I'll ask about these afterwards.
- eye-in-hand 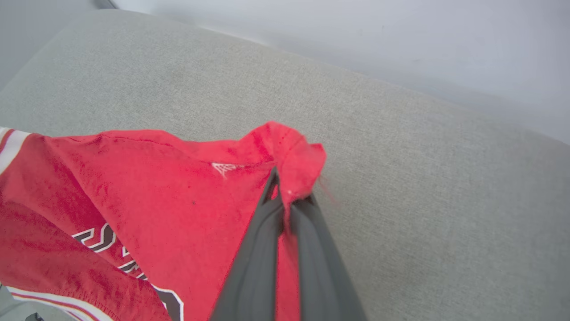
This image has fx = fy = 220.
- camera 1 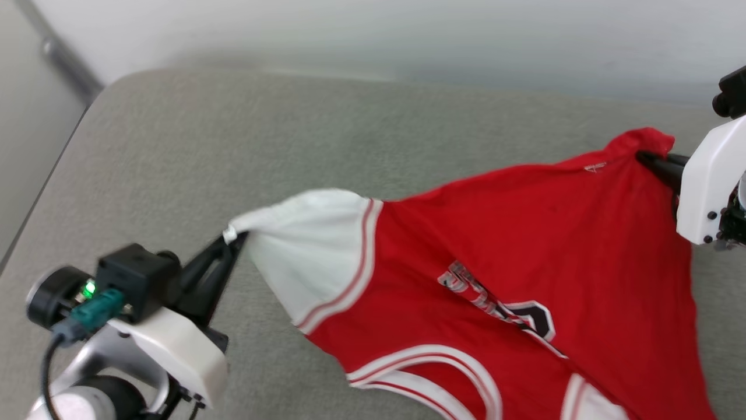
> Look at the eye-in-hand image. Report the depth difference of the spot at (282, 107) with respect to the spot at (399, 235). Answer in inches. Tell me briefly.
The spot at (282, 107) sits 3.1 in further back.
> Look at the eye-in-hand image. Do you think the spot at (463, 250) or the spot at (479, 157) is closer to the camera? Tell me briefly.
Closer: the spot at (463, 250)
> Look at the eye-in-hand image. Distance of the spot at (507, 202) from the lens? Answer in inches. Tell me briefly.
That's 9.6 in.
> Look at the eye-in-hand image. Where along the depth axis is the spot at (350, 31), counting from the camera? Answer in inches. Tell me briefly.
That's 17.4 in.
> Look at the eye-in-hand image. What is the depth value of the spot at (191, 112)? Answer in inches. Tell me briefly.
Approximately 12.6 in.
